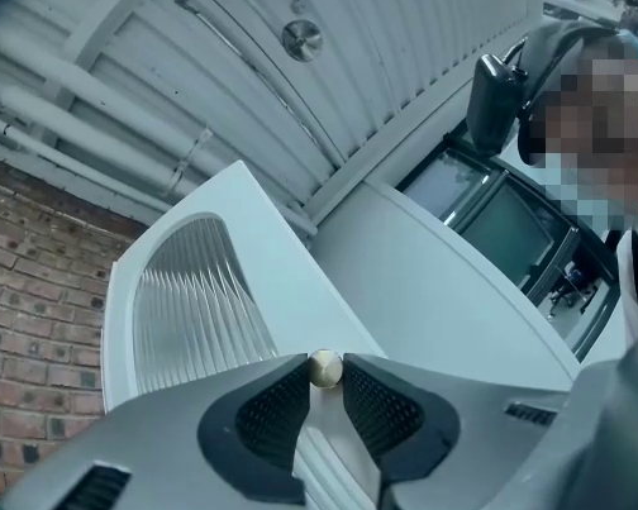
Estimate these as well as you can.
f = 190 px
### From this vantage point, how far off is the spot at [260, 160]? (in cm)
125.1

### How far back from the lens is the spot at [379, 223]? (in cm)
141.5

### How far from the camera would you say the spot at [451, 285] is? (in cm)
103.0

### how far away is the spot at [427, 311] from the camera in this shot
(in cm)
105.9

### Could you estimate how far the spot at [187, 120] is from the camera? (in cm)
84.2

